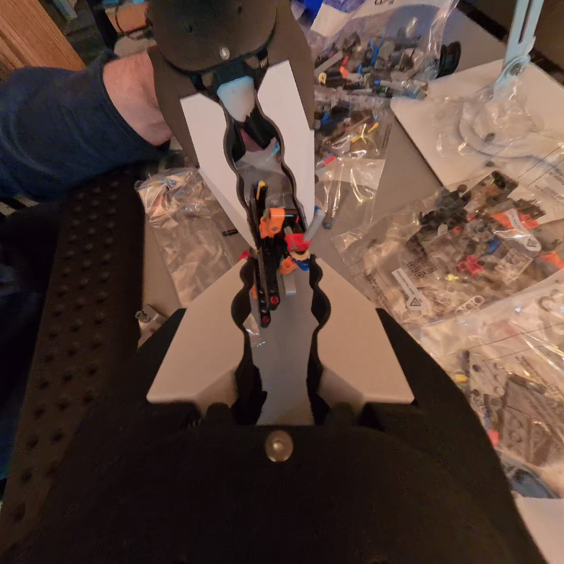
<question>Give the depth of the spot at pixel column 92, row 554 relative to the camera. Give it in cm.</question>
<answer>Roughly 3.7 cm</answer>
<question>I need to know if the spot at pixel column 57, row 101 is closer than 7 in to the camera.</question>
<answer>No</answer>
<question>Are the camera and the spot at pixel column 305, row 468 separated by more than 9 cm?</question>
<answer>No</answer>
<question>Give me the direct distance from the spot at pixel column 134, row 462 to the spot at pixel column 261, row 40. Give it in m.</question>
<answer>Roughly 0.199 m</answer>
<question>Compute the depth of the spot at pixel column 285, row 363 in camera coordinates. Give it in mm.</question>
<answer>Roughly 197 mm</answer>
